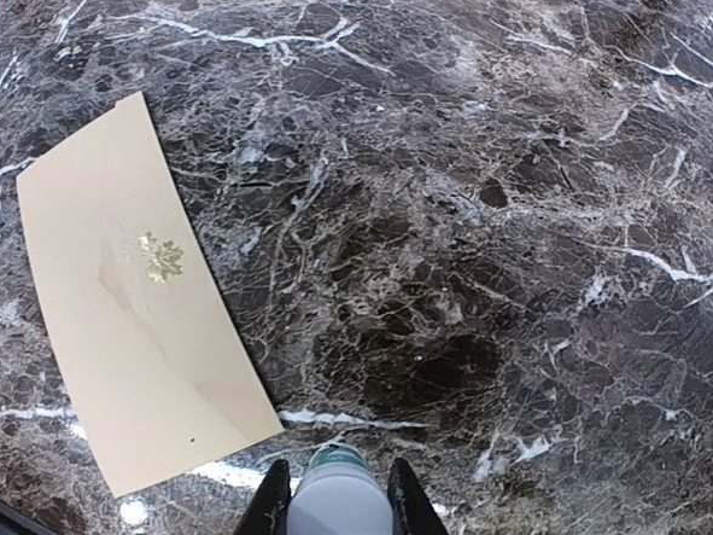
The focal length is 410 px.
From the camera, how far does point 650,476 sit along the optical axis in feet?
0.59

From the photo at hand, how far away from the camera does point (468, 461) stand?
0.18m

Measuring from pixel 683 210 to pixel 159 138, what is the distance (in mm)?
334

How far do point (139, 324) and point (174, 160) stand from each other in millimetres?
95

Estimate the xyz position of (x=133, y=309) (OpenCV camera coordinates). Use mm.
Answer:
(-117, 22, 195)

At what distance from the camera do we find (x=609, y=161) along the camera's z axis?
0.715 ft

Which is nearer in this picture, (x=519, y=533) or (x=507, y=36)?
(x=519, y=533)

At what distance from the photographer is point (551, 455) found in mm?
184

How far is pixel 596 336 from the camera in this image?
19.7 centimetres

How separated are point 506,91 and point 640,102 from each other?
0.11 meters

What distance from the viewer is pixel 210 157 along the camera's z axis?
8.51 inches

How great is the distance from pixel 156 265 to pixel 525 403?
203 millimetres

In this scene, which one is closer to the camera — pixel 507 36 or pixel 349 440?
pixel 349 440

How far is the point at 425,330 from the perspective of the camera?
0.649 ft

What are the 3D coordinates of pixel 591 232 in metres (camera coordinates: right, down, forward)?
(0.133, -0.020, 0.208)

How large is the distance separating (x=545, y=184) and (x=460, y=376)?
116mm

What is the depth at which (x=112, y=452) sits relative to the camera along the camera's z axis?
180mm

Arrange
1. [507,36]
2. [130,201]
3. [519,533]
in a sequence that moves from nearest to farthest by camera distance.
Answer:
[519,533]
[130,201]
[507,36]

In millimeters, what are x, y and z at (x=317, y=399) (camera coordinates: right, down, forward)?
(-18, 63, 191)

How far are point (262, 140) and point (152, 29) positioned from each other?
0.14 m

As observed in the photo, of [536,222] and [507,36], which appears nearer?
[536,222]

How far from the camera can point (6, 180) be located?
0.21 m

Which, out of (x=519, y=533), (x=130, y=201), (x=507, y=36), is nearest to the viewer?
(x=519, y=533)
